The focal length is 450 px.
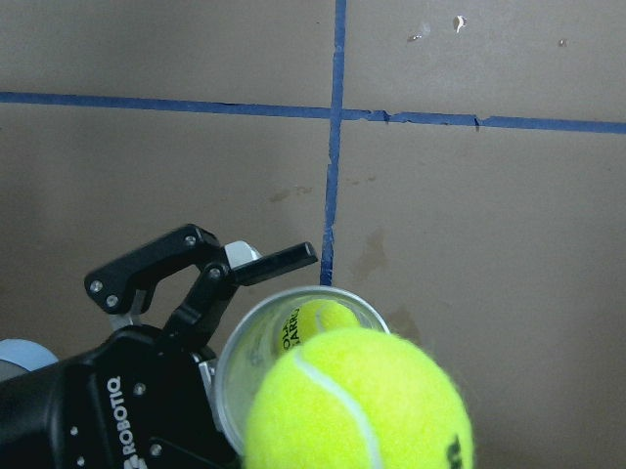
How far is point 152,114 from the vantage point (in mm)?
416

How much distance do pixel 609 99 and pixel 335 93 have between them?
24.7 cm

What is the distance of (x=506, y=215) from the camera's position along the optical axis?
1.310ft

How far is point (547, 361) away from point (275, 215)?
0.267m

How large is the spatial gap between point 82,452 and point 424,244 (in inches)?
11.90

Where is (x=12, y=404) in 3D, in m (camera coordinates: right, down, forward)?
(-0.117, 0.067, 0.175)

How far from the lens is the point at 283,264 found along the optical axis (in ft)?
0.624

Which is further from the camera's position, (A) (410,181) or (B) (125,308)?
(A) (410,181)

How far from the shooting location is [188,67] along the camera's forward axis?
0.419 m

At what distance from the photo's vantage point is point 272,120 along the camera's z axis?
0.412 meters

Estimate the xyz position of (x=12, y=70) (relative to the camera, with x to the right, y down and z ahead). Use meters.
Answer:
(-0.284, -0.153, 0.423)

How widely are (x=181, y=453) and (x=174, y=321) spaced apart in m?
0.051

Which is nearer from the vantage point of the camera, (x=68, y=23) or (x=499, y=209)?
(x=499, y=209)

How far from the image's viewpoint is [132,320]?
19.7 cm

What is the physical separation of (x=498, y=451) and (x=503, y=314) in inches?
4.56

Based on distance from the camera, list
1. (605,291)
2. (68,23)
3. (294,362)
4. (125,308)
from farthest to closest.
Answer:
(68,23) > (605,291) > (125,308) > (294,362)

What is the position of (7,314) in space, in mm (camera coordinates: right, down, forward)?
(-274, 72, 402)

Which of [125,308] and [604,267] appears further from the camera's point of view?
[604,267]

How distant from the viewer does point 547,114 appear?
0.406 metres

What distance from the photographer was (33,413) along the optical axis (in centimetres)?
17.2

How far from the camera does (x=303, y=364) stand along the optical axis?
0.129 meters

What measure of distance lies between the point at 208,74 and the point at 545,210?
327mm

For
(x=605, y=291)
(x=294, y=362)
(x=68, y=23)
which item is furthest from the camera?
(x=68, y=23)
